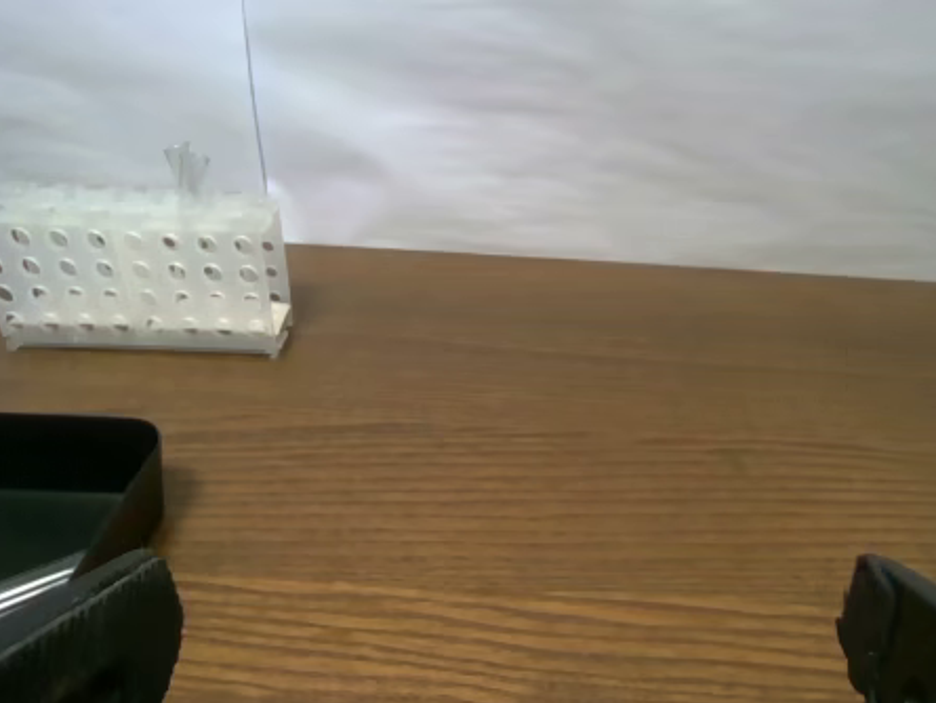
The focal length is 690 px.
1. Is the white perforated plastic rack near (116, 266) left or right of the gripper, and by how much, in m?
left 0.255 metres
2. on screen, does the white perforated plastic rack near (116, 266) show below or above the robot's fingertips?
above
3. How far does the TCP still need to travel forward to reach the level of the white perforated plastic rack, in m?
0.340 metres
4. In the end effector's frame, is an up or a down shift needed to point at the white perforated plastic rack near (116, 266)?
down
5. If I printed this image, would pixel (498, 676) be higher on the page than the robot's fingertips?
no
